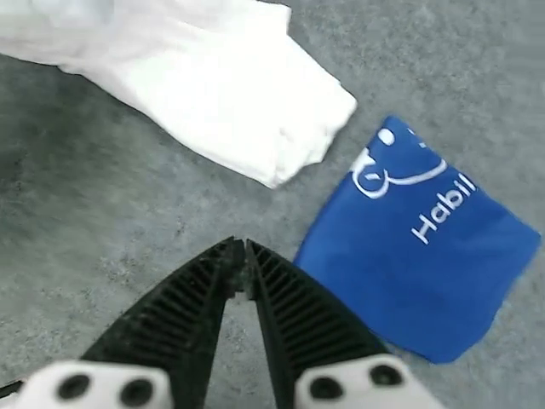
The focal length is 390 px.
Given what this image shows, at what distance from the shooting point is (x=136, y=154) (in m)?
0.265

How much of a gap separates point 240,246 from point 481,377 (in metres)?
0.351

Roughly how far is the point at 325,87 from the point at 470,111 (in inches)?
5.19

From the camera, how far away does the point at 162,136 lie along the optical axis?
10.54 inches

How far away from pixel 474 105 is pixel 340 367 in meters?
0.315

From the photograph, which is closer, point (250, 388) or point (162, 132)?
point (162, 132)

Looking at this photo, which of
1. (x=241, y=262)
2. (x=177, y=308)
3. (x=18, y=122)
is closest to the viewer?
(x=177, y=308)

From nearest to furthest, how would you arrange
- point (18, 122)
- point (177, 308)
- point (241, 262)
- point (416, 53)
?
point (177, 308), point (241, 262), point (18, 122), point (416, 53)

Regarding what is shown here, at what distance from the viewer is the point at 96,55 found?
254 millimetres

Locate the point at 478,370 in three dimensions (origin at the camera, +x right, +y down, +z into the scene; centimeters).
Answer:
(19.7, 16.1, 36.4)

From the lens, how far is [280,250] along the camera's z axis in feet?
0.981

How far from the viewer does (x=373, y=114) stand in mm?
306

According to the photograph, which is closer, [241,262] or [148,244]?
[241,262]

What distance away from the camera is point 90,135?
0.257m

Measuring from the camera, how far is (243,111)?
0.280 meters

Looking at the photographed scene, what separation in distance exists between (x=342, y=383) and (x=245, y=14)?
10.30 inches

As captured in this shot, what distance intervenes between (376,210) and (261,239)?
0.091 metres

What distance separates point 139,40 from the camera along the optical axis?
0.261 metres

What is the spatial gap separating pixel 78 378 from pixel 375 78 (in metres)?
0.288

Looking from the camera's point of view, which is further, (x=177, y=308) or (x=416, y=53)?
(x=416, y=53)

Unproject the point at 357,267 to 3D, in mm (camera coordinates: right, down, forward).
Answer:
(68, 52, 298)

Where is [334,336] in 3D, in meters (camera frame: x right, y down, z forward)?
(0.015, 0.032, 0.089)

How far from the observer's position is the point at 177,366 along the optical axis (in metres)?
0.081
